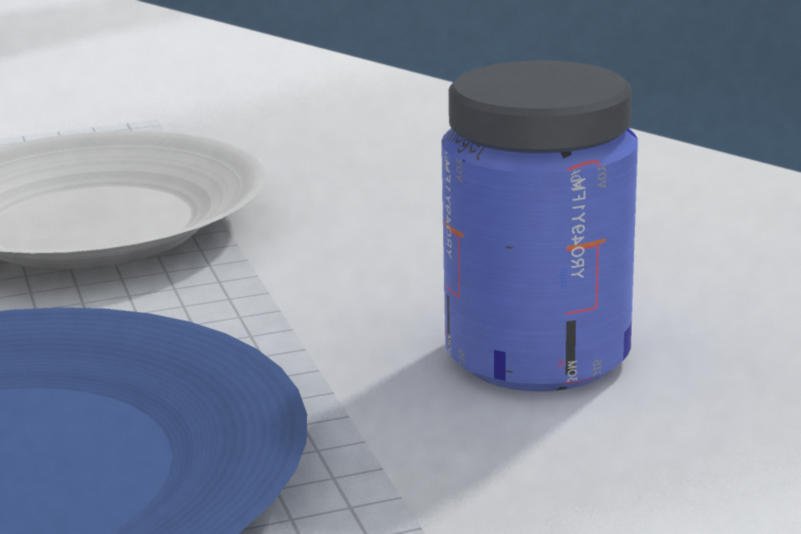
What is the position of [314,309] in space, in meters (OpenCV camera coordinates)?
(-0.034, 0.016, 0.597)

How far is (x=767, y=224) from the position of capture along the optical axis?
666 mm

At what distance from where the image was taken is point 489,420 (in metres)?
0.51

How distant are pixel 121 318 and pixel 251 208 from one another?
15.5 centimetres

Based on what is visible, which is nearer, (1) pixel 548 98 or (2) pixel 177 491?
(2) pixel 177 491

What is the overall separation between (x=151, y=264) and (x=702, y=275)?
0.23m

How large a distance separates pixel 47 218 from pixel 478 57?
309.0 cm

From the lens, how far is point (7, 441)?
49.7 centimetres

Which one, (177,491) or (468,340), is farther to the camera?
(468,340)

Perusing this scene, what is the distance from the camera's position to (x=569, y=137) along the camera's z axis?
490 millimetres

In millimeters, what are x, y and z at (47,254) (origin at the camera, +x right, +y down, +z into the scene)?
(-140, -5, 607)

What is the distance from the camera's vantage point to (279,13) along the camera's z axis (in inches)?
164.84

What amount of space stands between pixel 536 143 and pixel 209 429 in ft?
0.46

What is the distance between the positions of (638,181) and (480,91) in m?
0.23

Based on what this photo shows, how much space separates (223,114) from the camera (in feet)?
2.75

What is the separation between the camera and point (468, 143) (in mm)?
506

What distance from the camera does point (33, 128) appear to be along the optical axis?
82.5cm

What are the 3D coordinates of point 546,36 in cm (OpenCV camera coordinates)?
(37.2, -58.6, 388.2)

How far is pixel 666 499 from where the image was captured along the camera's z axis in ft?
1.52

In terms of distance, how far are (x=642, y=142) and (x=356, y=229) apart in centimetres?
17.9

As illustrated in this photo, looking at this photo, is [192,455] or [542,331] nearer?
[192,455]
